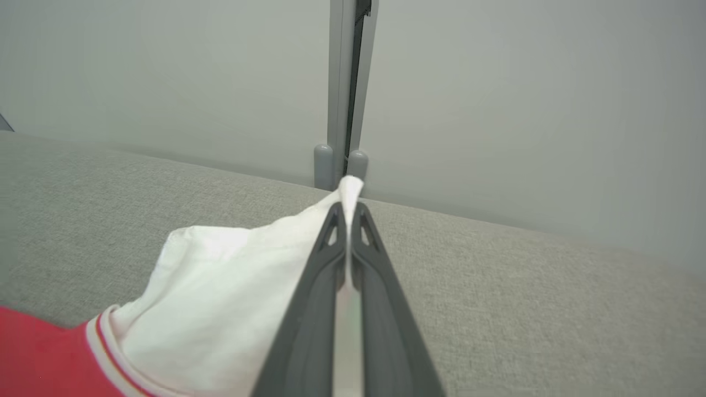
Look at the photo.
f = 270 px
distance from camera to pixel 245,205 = 0.26 meters.
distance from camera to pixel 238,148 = 0.57 meters.
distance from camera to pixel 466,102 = 0.43 meters.
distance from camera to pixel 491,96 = 0.41 meters.
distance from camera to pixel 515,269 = 0.23 meters.
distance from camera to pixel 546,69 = 0.37 meters.
